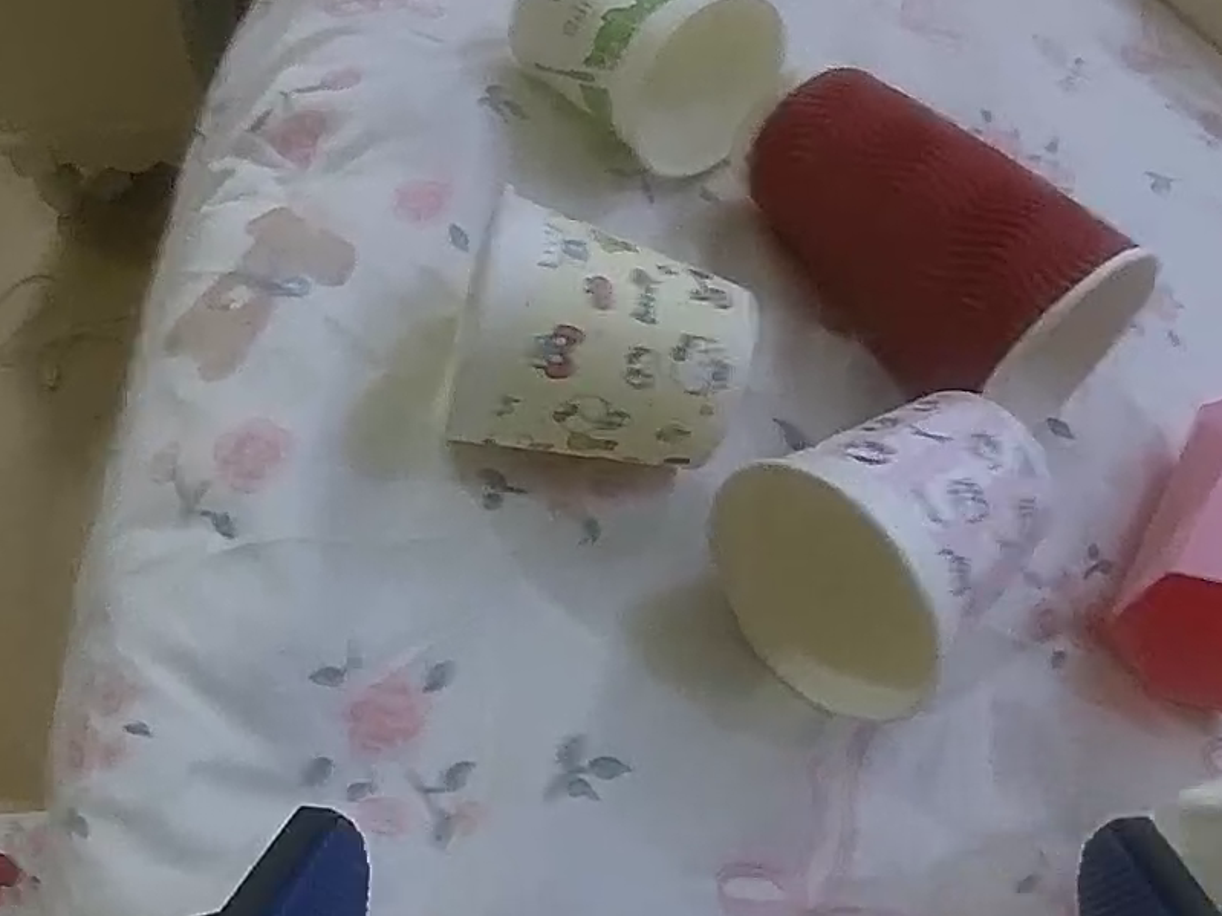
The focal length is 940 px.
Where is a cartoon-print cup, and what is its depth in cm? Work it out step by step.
Position in the image: (601, 350)
Edge pixels: (569, 458), (635, 245)
Apparent size = √((635 − 569)² + (458 − 245)²) = 223 px
True size ≈ 5.6 cm
Distance from the camera = focal length × true size ÷ apparent size = 940 × 5.6 ÷ 223 = 23.6 cm
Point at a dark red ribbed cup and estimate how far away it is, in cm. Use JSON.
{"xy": [930, 243], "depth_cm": 25.2}
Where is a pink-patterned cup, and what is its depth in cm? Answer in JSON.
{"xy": [869, 549], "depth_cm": 20.3}
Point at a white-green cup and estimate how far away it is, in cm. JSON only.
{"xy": [647, 52], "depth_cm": 26.9}
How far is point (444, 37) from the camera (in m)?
0.308
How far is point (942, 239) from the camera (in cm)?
24.9
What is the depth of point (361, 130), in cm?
28.3
